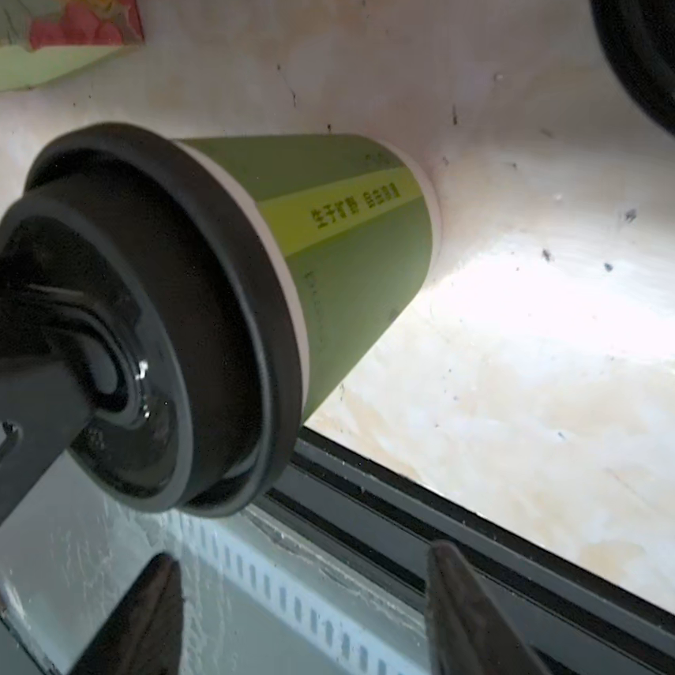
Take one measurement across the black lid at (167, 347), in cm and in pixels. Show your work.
True size ≈ 8.5 cm
Endpoints: (32, 167), (271, 484)
Size in the image = sqrt((271 - 32)^2 + (484 - 167)^2) = 397 px
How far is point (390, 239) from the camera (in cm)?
15.1
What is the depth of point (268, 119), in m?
0.23
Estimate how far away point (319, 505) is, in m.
0.28
